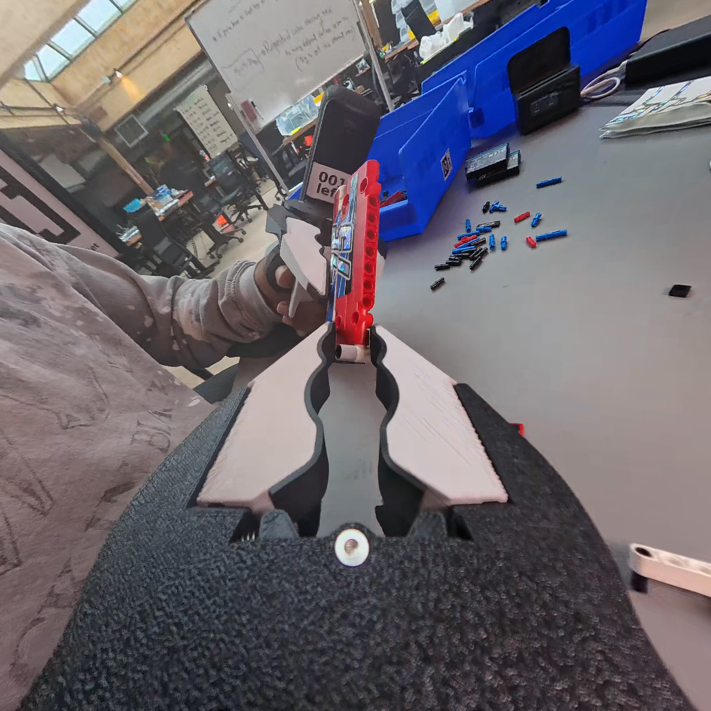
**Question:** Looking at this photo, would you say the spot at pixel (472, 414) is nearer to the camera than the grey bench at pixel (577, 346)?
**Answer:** Yes.

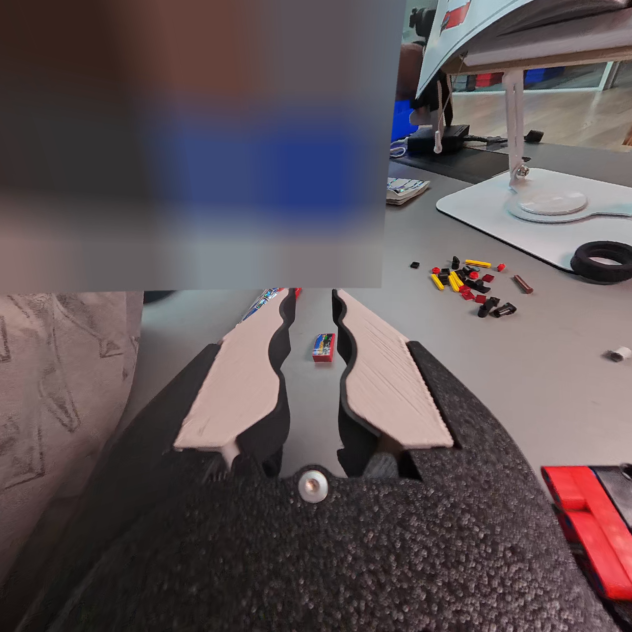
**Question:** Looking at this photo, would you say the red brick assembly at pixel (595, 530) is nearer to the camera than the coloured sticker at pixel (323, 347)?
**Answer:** Yes.

